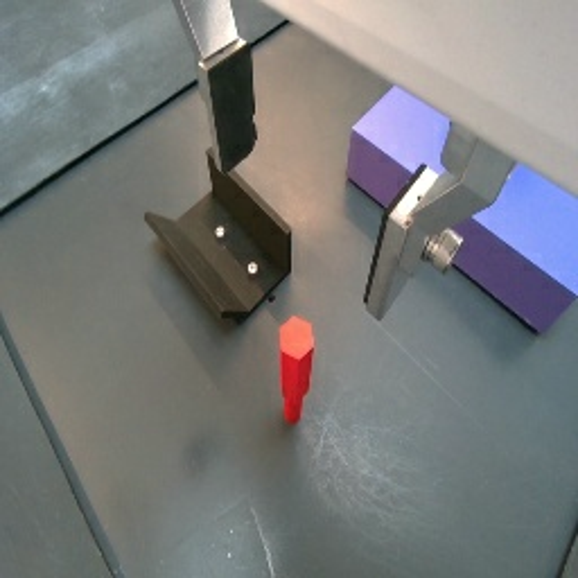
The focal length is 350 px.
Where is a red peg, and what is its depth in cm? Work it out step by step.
Location: (296, 335)
Endpoints: (281, 370), (310, 370)
Apparent size = 310 - 281 = 29 px
Physical size ≈ 1.9 cm
Depth = focal length · physical size / apparent size = 350 · 1.9 / 29 = 22.9 cm
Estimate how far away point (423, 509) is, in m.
0.27
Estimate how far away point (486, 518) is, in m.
0.26
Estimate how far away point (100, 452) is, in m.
0.28
